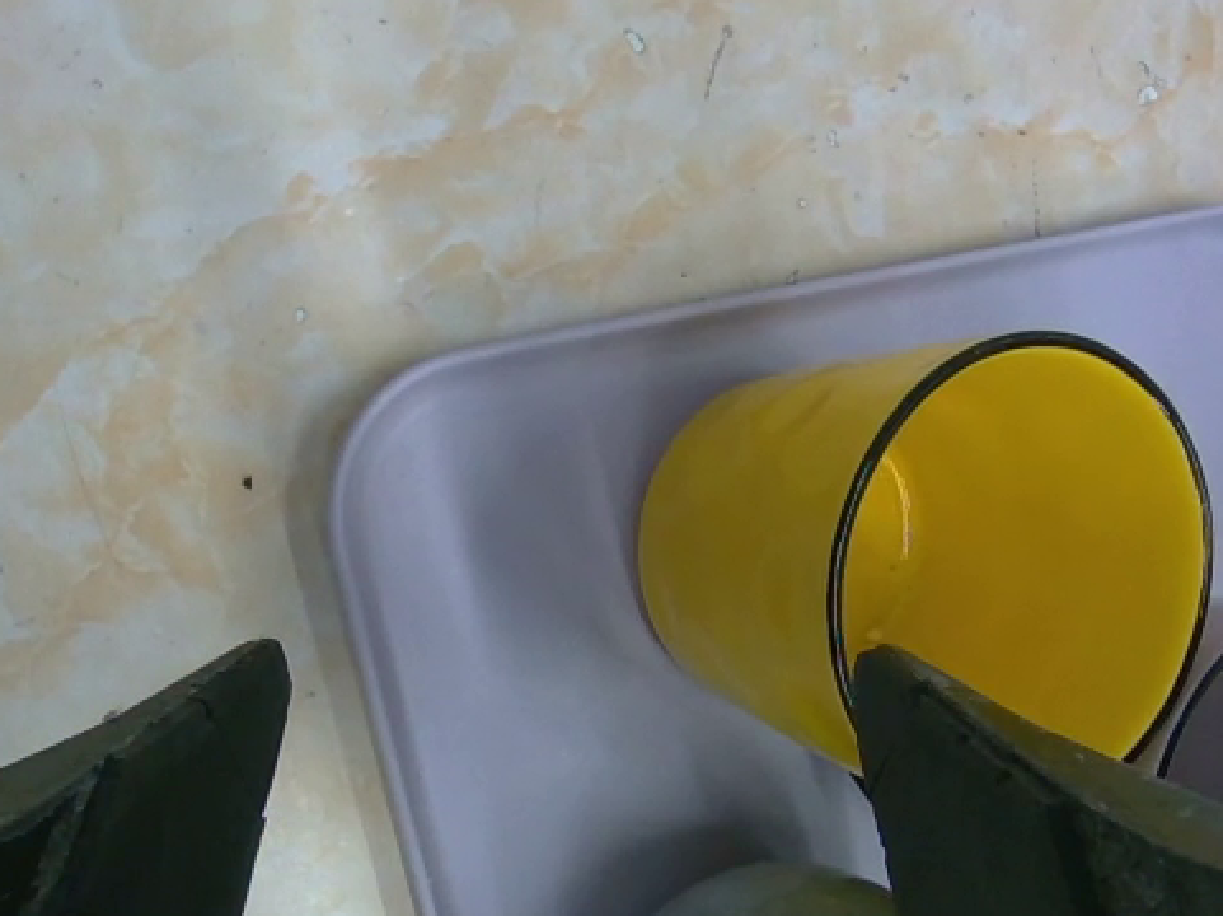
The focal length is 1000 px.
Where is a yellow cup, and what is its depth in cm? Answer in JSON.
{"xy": [972, 505], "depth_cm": 22.9}
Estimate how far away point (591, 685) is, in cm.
23.7
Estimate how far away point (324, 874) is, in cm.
22.1
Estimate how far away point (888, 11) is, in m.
0.255
